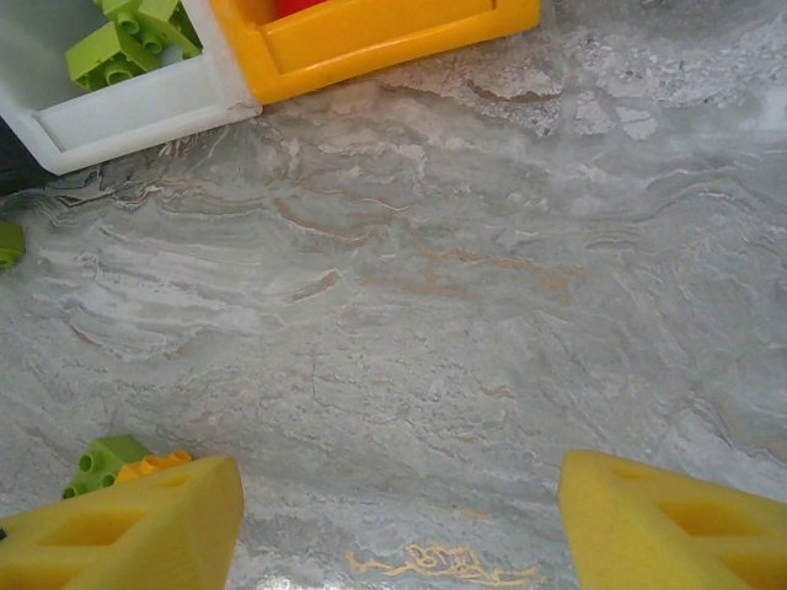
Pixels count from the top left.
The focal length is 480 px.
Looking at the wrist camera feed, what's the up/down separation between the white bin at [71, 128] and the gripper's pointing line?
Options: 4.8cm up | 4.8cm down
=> 4.8cm up
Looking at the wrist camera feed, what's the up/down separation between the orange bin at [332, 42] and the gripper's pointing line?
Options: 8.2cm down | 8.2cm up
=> 8.2cm up
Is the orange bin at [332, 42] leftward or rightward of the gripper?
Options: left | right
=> left
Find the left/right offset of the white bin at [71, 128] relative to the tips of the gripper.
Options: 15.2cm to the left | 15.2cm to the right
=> 15.2cm to the left
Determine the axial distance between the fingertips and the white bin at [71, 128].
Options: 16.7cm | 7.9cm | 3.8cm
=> 16.7cm
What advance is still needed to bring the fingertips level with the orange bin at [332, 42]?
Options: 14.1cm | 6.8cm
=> 14.1cm
